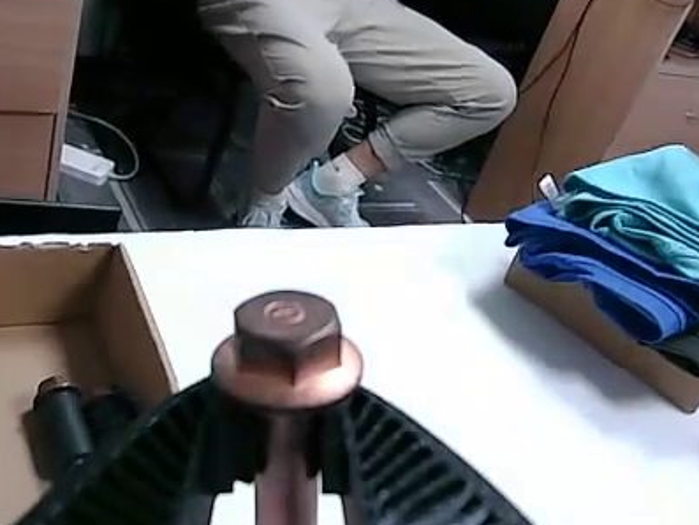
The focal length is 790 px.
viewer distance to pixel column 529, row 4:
222.7 cm
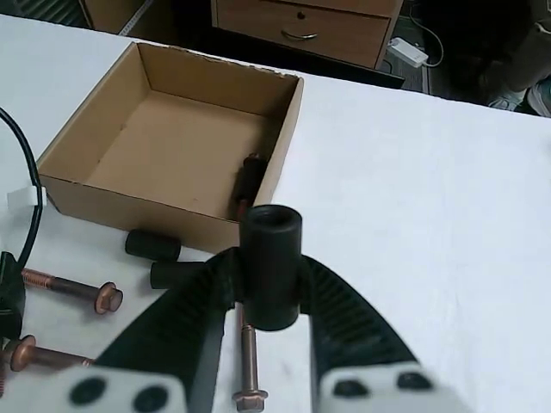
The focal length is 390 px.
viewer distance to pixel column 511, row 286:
28.9 cm
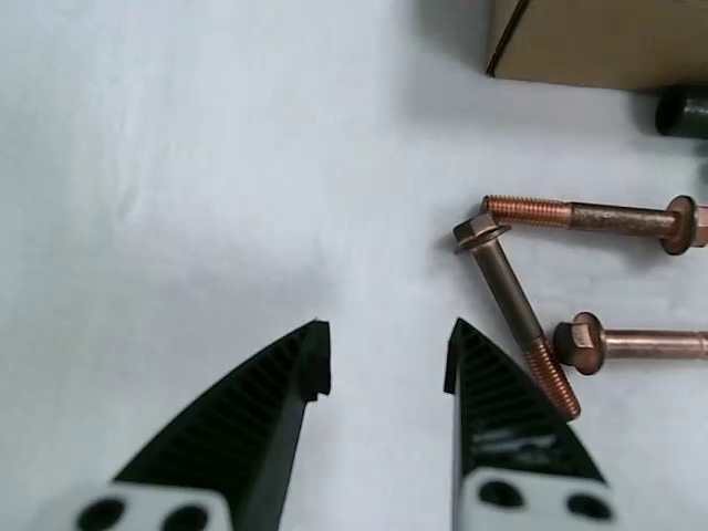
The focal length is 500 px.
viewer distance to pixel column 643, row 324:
17.5 cm
